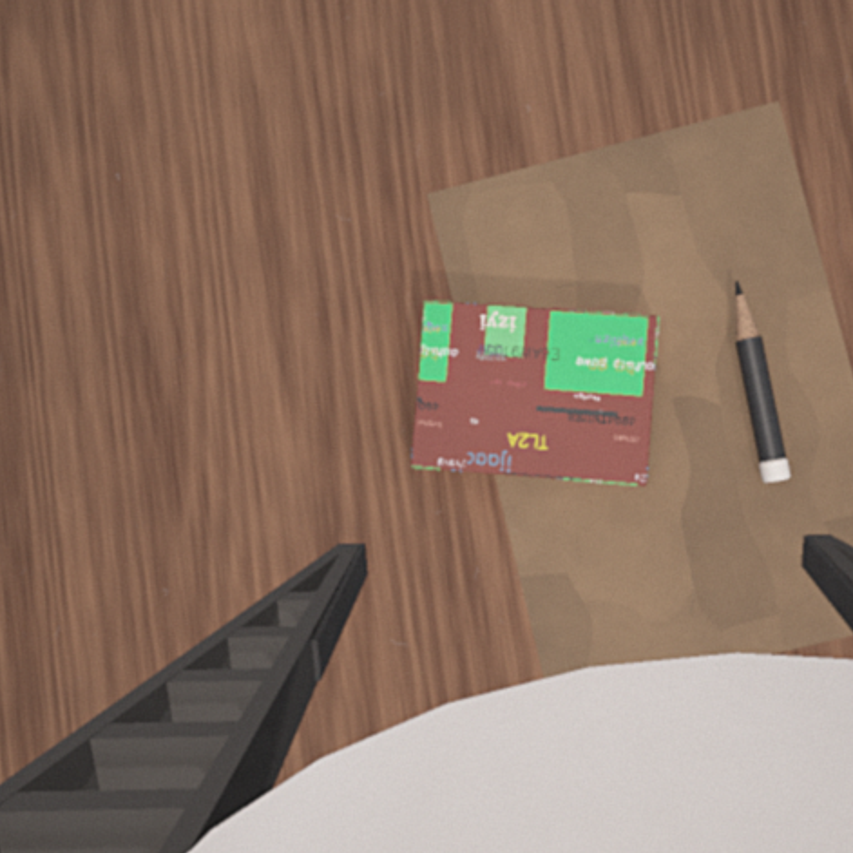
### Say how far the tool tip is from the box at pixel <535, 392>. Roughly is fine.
0.28 metres.

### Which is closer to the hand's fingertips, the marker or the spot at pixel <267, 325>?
The marker.

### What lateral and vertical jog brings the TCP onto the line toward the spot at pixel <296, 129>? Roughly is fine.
0.15 metres left / 0.11 metres up.

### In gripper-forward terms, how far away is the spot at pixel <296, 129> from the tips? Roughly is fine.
0.35 metres.

